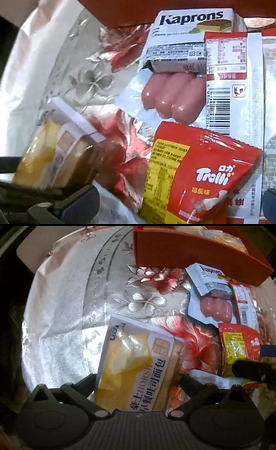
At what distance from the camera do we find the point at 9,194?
0.146 m

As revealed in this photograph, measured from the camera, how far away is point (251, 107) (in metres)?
0.140

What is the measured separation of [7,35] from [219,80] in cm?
38.1

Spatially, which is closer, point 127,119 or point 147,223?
point 147,223

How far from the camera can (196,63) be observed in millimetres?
170

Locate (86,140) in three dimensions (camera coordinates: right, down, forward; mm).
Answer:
(-44, 23, 210)

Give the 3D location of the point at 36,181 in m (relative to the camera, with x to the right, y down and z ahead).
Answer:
(-0.099, 0.064, 0.222)

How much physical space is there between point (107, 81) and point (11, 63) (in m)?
0.208

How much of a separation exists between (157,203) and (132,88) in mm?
98

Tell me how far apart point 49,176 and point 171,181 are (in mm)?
123

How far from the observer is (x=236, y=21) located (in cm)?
17.6

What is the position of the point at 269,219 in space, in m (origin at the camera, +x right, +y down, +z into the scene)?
(0.063, 0.053, 0.103)

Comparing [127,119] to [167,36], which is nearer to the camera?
[167,36]

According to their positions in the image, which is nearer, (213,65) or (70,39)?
(213,65)

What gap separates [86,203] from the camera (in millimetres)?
112

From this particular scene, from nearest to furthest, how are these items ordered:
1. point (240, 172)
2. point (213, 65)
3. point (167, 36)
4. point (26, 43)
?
point (240, 172) < point (213, 65) < point (167, 36) < point (26, 43)

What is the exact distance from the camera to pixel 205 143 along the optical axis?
0.148m

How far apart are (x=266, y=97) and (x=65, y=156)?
16.6 centimetres

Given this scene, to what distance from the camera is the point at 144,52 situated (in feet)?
0.649

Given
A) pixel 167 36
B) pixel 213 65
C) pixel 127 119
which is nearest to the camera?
pixel 213 65

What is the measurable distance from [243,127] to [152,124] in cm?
7.1

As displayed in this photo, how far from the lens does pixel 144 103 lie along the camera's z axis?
0.651 feet

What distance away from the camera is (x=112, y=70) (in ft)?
0.814
